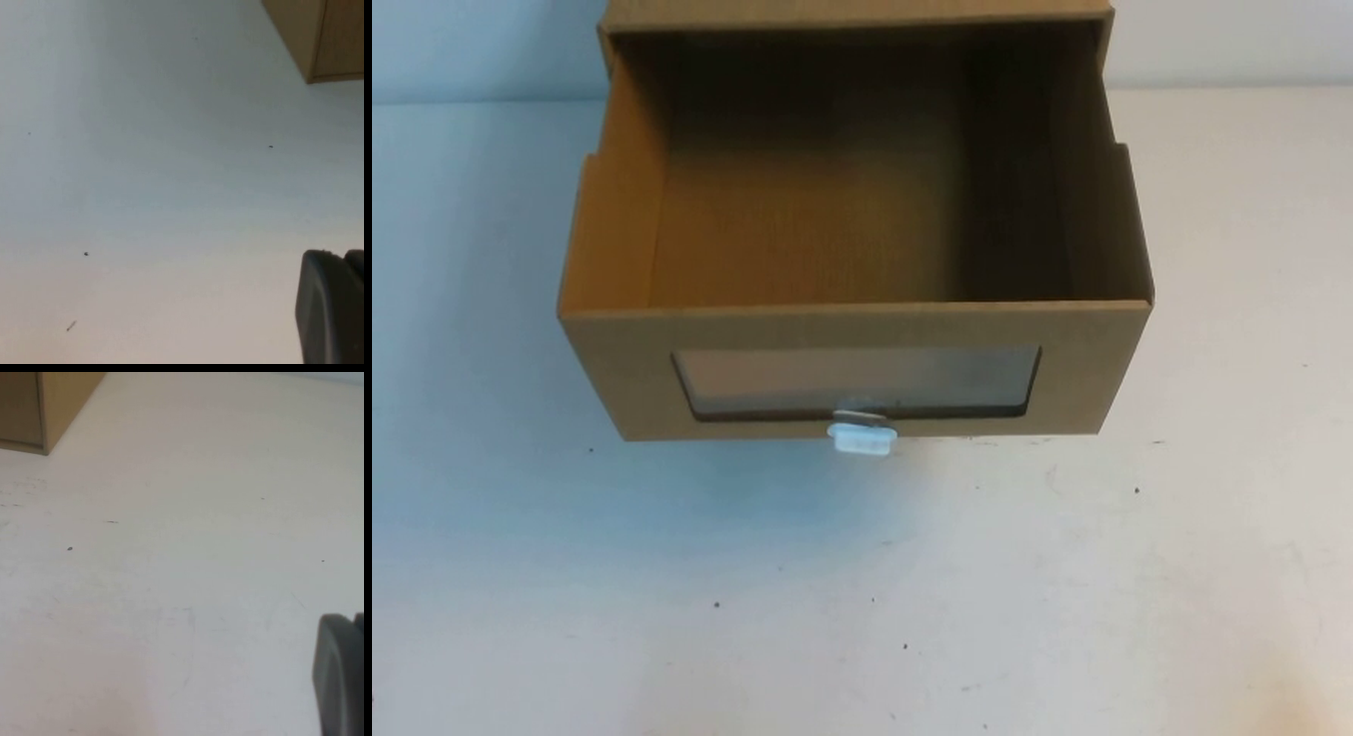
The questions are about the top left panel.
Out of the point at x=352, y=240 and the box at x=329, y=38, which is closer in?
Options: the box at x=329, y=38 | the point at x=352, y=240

the point at x=352, y=240

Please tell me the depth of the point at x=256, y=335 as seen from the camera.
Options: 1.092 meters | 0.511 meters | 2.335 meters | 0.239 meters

0.239 meters

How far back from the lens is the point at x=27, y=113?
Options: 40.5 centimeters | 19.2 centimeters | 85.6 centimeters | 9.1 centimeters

40.5 centimeters

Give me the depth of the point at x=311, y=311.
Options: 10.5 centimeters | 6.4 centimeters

10.5 centimeters

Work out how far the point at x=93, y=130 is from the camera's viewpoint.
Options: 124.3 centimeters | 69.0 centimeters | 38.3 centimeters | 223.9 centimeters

38.3 centimeters

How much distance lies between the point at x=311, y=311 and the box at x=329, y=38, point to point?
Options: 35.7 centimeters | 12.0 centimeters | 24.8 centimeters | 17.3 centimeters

35.7 centimeters

